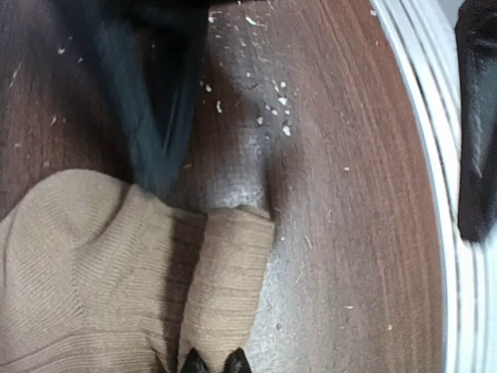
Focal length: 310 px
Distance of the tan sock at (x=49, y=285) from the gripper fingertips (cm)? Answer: 6.1 centimeters
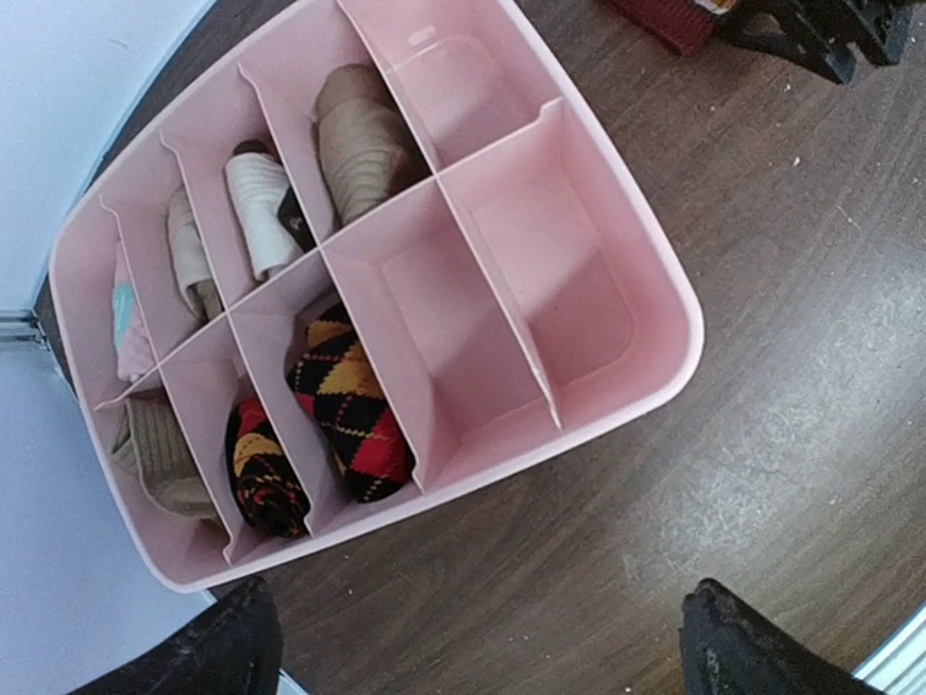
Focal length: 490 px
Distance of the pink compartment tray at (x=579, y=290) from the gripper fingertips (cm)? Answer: 18.1 centimeters
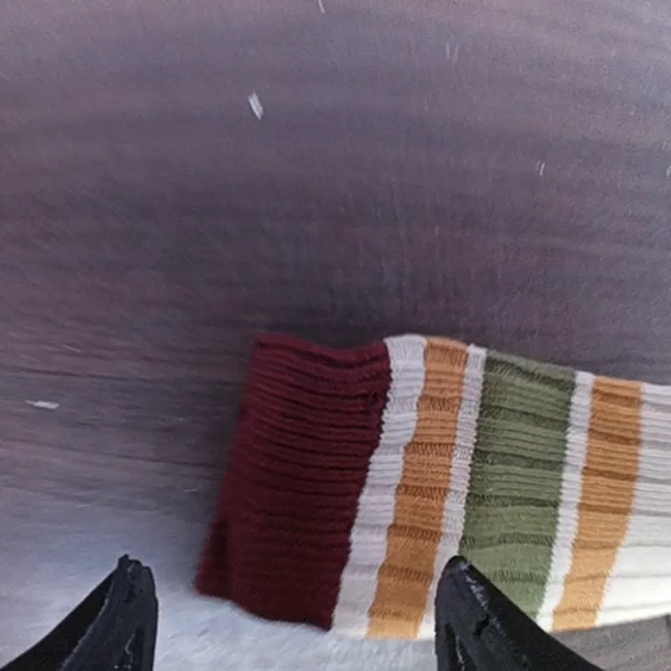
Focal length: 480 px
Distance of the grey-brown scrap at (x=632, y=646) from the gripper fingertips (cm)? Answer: 14.2 centimeters
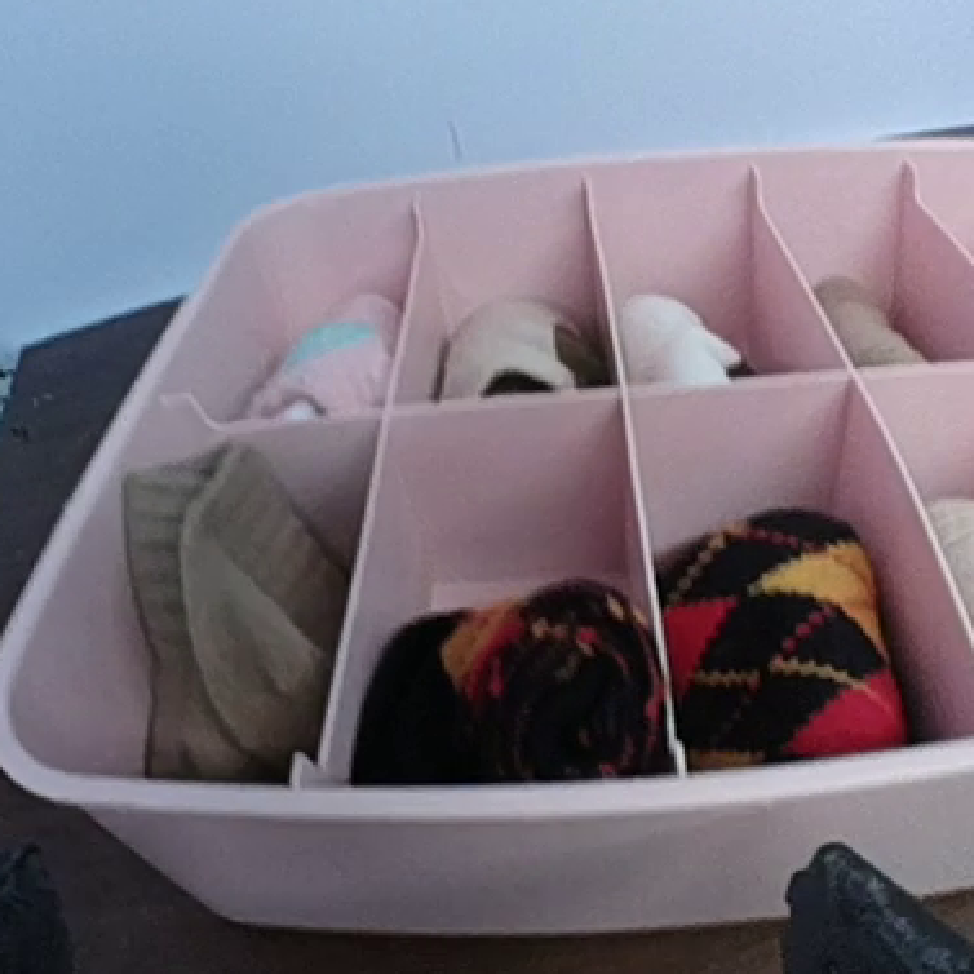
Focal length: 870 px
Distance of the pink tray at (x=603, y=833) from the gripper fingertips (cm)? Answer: 3.6 centimeters
